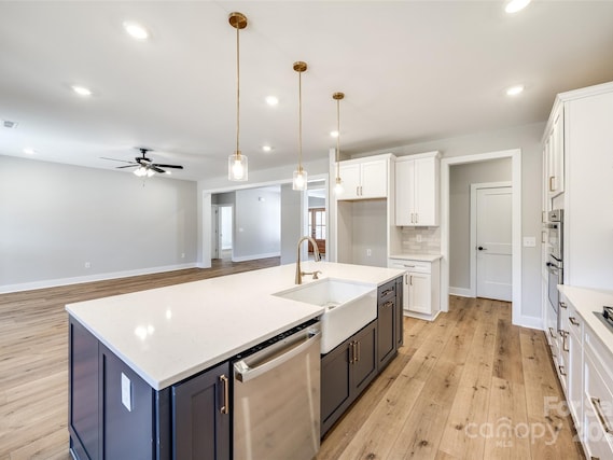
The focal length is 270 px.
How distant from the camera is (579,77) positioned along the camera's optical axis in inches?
91.6

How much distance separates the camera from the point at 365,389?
224 centimetres

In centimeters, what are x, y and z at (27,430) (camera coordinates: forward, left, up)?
(189, 189, -136)

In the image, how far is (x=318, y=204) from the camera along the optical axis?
1208 cm

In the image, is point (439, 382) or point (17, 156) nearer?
point (439, 382)

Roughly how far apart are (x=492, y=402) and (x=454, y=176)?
3852 millimetres

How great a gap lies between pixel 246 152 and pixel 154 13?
3.29 m

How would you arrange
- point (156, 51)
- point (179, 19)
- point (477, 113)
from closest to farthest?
point (179, 19), point (156, 51), point (477, 113)

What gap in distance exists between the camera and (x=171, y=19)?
5.74 feet

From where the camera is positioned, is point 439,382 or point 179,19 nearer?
point 179,19

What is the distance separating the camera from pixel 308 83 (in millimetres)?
2505

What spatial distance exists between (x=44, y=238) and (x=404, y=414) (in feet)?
24.2

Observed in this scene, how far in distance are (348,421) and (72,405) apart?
169 centimetres

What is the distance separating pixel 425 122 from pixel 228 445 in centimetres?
367

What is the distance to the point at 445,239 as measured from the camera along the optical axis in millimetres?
3993

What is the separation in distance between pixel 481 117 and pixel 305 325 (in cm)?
331

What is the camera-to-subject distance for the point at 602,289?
6.43 feet

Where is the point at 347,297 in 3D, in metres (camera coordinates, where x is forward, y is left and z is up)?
(2.43, -0.37, -0.60)

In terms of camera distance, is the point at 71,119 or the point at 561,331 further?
the point at 71,119

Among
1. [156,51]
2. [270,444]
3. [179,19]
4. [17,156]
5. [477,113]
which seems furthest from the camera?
[17,156]

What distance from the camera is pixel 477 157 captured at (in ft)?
12.4

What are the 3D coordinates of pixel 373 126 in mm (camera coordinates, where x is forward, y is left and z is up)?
(3582, -880, 1358)

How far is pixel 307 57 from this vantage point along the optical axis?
211 cm
